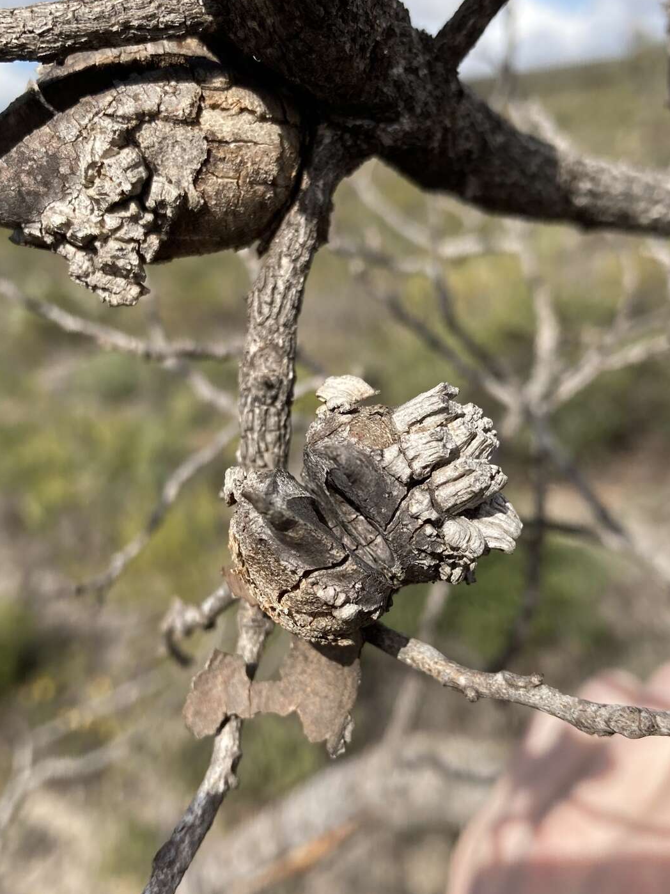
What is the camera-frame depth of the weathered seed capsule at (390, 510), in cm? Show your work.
Opposite edges: (229, 521), (521, 523)
Real size parallel to the image plane ≈ 3.0 cm
Size in the image = √((521 - 229)² + (523 - 521)²) = 292 px
Focal length ≈ 920 px
Distance = focal length · real size / size in the image = 920 · 3.0 / 292 = 9.5 cm
